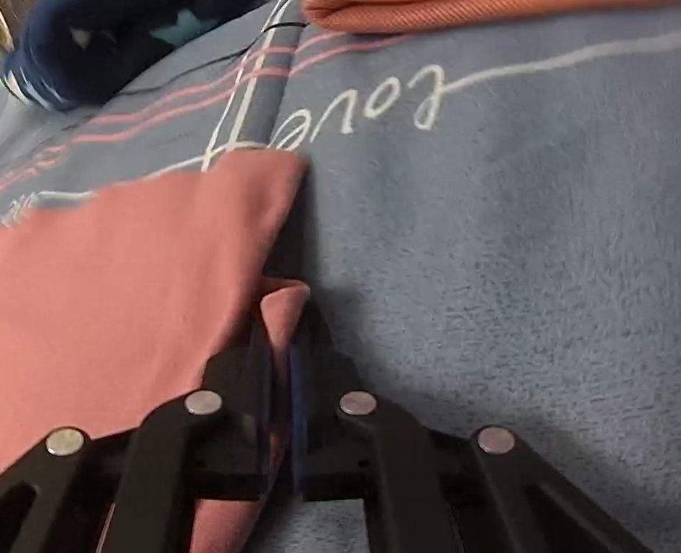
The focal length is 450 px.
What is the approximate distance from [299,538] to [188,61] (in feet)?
0.788

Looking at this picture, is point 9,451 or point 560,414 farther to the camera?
point 9,451

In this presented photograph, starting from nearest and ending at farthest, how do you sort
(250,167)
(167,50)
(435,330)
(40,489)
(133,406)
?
1. (40,489)
2. (435,330)
3. (133,406)
4. (250,167)
5. (167,50)

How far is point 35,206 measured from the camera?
226mm

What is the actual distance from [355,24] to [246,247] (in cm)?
9.4

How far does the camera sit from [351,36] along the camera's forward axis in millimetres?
156

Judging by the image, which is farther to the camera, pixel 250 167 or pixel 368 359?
pixel 250 167

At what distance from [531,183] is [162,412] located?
0.312 feet

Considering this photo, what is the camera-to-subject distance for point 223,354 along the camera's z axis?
0.331 ft

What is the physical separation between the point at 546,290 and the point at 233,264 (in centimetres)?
8.0

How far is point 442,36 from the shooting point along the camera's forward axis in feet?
0.442

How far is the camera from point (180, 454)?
6.8 cm

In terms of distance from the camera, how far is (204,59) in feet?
0.702

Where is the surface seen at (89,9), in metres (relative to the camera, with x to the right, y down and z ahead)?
(-0.163, -0.172, 0.218)

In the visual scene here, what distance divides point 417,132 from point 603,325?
0.075 m

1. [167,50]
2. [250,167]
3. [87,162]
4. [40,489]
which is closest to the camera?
[40,489]

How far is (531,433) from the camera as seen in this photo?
0.077 metres

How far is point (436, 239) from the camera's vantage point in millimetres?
105

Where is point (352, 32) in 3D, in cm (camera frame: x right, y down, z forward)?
(0.7, -9.5, 15.7)

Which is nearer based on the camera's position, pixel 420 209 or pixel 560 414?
pixel 560 414

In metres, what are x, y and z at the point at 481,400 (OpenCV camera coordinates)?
(0.029, 0.026, 0.085)

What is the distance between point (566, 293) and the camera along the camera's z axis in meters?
0.085

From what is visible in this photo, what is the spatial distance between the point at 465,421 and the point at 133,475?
0.062 m
